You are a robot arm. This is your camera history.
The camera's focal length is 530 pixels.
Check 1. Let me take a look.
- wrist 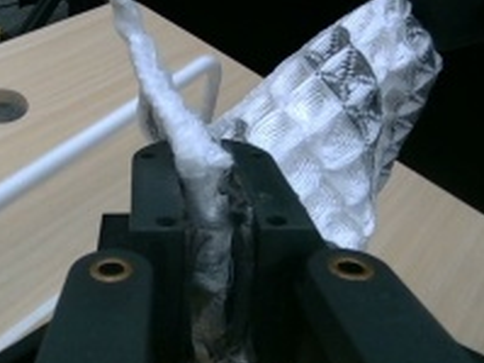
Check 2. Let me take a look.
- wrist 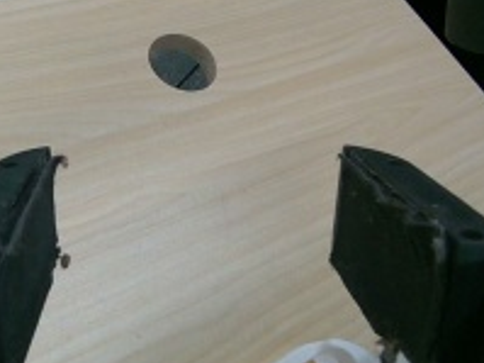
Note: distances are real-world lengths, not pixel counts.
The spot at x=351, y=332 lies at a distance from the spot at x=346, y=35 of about 24 centimeters.
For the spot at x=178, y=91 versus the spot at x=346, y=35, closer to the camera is the spot at x=178, y=91.
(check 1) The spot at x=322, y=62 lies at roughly 13 centimeters from the camera.
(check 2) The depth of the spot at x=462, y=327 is 8 centimeters.
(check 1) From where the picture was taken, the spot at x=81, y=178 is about 42 centimeters away.
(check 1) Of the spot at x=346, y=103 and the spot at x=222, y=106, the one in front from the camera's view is the spot at x=346, y=103.
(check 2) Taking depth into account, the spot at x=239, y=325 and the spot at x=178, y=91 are 15 centimeters apart.
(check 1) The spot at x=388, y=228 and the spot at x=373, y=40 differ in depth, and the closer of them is the spot at x=373, y=40.
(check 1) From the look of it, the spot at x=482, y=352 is 41 centimeters from the camera.
